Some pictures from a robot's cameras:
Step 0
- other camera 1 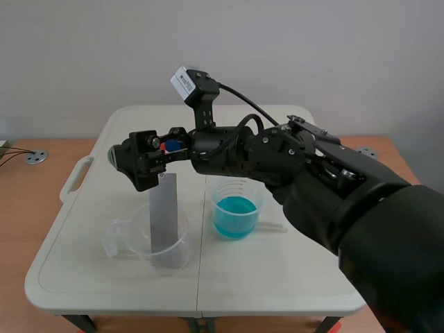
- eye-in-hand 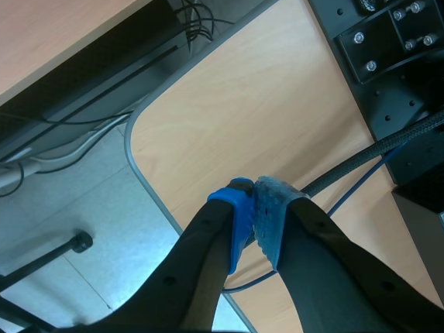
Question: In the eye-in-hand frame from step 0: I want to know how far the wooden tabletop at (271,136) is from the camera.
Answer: about 0.331 m

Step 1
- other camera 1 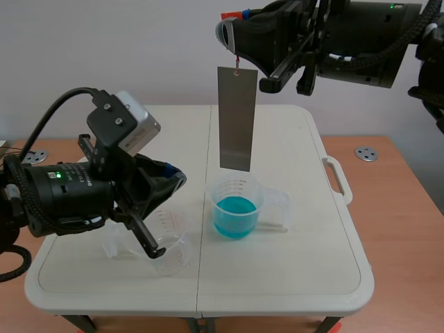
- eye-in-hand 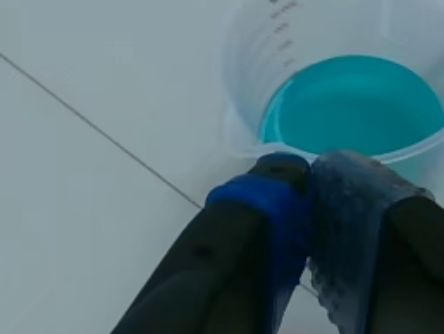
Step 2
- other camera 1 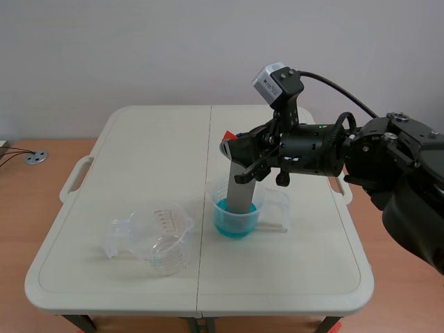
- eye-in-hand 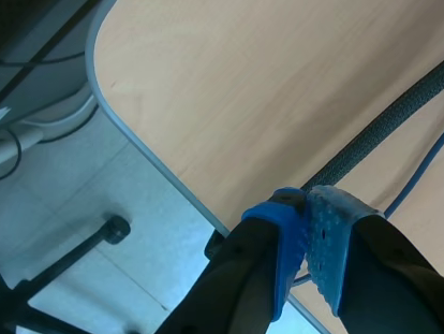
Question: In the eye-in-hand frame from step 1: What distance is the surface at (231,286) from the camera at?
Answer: about 0.090 m

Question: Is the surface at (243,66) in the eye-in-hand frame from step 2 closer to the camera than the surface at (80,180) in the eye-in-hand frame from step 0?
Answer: yep

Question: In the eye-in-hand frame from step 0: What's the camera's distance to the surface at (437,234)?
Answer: about 0.301 m

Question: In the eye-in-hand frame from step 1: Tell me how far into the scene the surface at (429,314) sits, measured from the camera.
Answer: about 0.088 m

